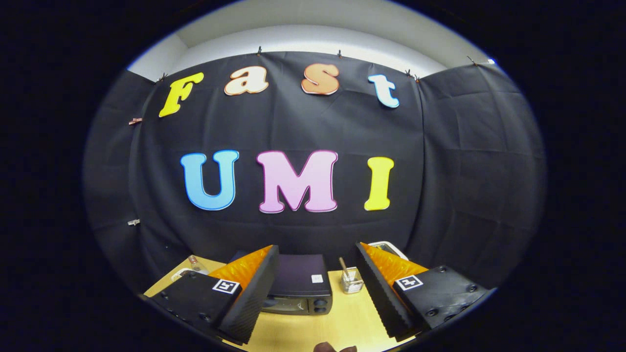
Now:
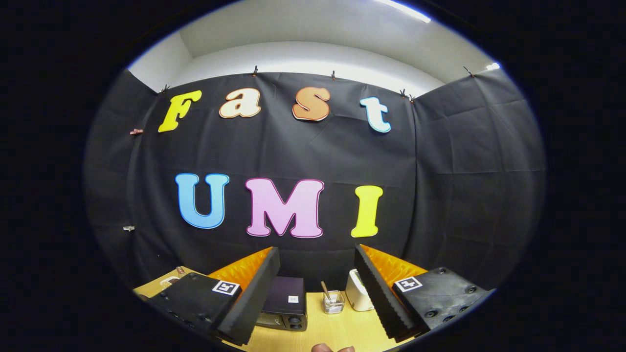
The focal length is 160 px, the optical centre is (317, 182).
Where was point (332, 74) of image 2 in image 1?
[339, 53]
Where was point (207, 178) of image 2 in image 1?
[215, 155]
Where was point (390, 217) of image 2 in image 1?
[401, 190]
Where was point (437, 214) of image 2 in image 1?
[446, 188]
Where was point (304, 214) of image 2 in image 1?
[318, 186]
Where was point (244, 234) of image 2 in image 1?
[256, 212]
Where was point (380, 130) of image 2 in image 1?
[389, 105]
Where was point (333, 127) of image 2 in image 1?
[344, 101]
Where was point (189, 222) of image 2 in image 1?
[197, 205]
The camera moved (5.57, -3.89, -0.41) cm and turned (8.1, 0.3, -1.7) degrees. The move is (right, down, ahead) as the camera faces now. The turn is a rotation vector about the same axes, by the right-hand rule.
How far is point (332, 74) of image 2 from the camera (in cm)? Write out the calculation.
Match in image 1: (339, 53)
Lens distortion: too large to triangulate
Estimated depth ≈ 74.3 cm
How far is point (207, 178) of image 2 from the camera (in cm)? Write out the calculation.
Match in image 1: (215, 155)
Lens distortion: too large to triangulate
Estimated depth ≈ 63.1 cm
